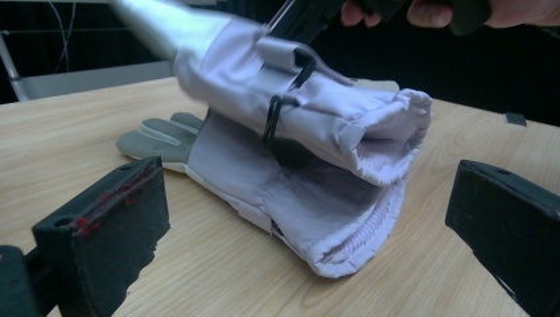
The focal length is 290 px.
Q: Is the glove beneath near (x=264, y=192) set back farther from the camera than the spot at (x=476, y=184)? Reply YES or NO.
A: YES
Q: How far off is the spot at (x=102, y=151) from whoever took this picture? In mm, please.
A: The camera is 278 mm from the spot at (x=102, y=151).
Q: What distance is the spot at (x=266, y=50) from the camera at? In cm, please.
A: 16.2 cm, roughly.
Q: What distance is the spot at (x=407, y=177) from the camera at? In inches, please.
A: Close to 10.0 in.
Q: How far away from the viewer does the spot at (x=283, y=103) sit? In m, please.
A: 0.155 m, roughly.
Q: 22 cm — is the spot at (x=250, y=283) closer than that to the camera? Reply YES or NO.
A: YES
